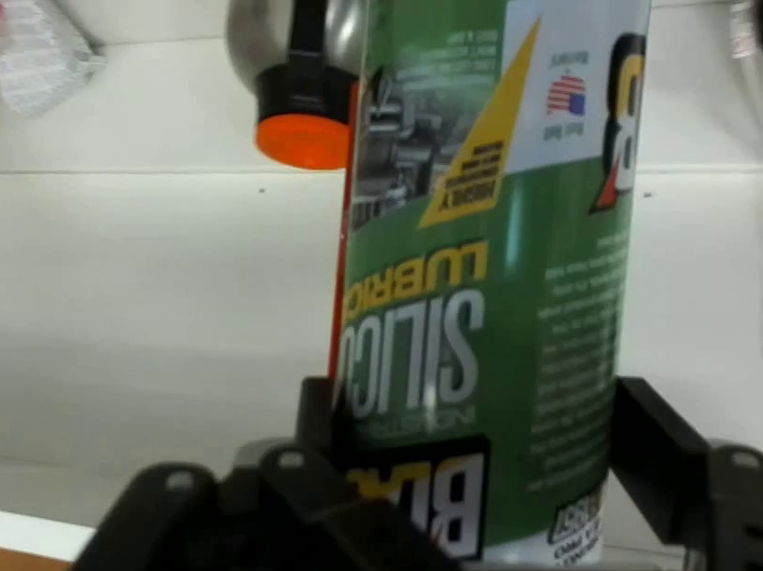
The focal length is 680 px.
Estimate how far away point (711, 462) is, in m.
0.12
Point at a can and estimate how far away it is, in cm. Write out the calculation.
Pixel: (492, 166)
Edge pixels: (346, 260), (623, 285)
Apparent size = sqrt((623 - 346)^2 + (285 - 260)^2) = 278 px
Actual size: about 5.5 cm
Distance from the camera = focal length * actual size / apparent size = 680 * 5.5 / 278 = 13.5 cm
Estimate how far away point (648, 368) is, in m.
0.57
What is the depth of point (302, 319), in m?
0.65
